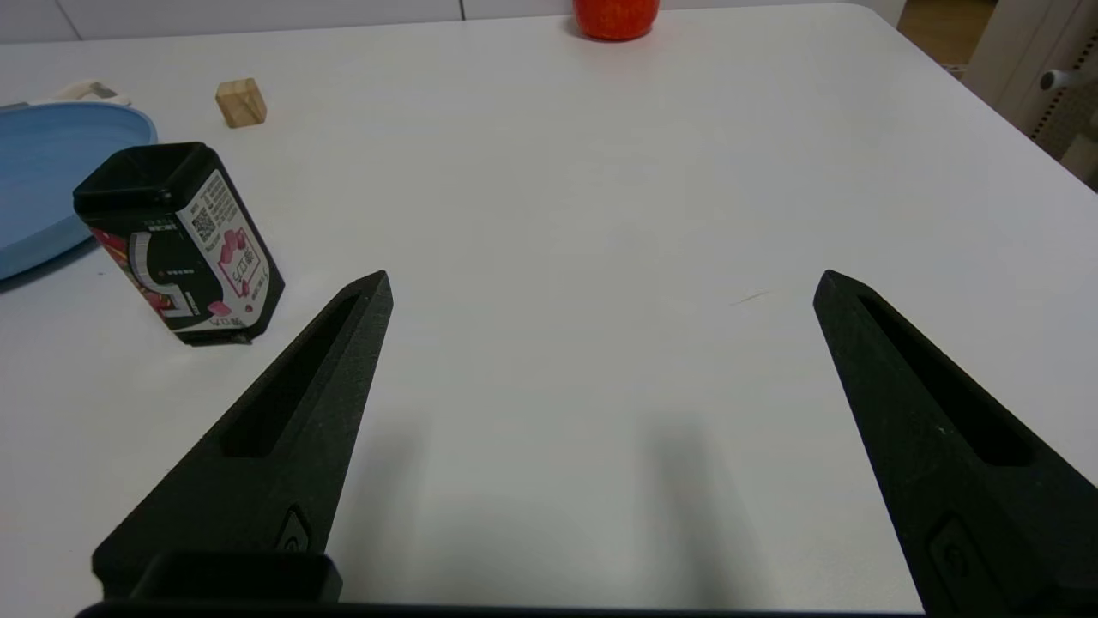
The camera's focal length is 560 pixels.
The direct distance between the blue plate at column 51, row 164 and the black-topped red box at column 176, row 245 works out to 271 mm.
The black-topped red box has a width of 55 mm.
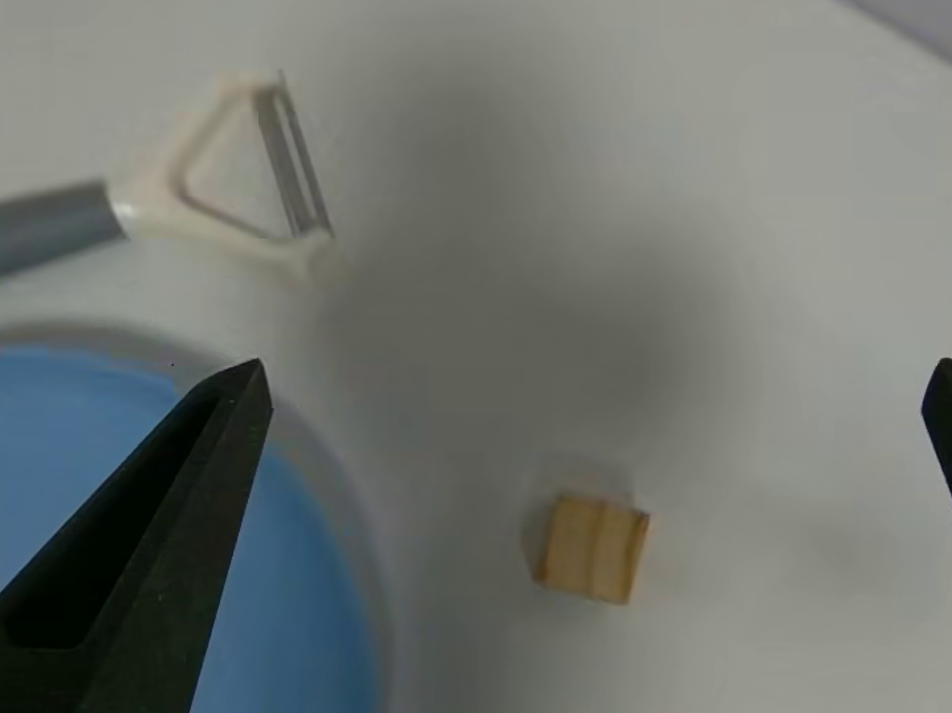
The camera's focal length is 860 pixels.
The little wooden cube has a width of 26 mm.
